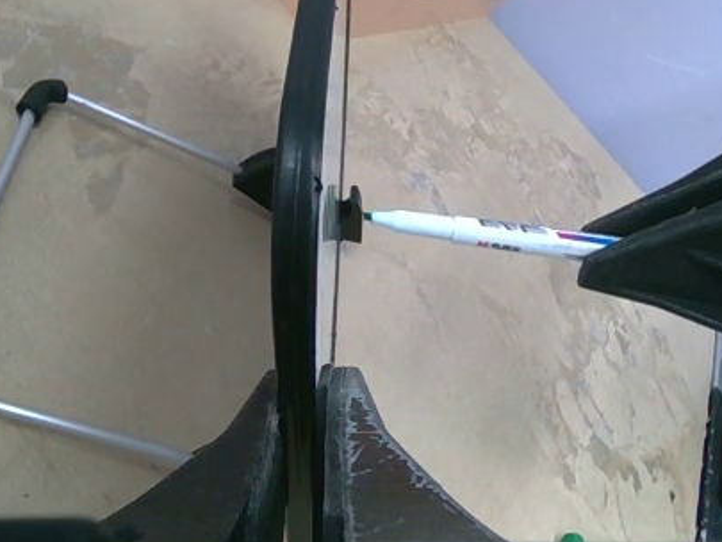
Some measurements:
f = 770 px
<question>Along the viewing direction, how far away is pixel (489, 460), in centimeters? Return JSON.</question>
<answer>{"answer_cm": 39.6}</answer>
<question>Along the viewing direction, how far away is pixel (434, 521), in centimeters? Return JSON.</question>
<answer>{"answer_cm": 7.7}</answer>
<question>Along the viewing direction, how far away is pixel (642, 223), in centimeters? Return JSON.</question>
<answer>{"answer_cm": 26.6}</answer>
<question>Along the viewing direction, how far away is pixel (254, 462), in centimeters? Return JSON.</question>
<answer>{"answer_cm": 9.5}</answer>
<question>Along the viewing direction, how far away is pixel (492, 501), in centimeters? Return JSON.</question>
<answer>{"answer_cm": 38.0}</answer>
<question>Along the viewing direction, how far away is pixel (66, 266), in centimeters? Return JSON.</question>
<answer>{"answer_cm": 29.4}</answer>
